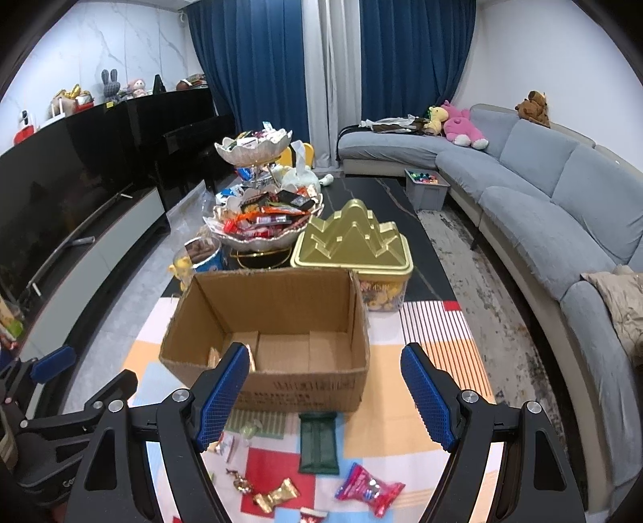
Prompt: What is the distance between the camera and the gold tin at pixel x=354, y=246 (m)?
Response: 0.39 m

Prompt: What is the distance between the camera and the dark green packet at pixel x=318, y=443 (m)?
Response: 0.28 m

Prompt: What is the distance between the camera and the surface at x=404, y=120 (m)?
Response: 1.86 m

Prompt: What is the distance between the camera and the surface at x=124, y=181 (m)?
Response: 1.24 m

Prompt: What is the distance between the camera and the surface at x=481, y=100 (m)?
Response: 1.82 m

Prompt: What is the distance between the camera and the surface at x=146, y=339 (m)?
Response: 0.42 m

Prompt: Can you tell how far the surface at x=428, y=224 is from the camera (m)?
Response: 1.47 m

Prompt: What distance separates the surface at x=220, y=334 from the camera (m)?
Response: 0.40 m

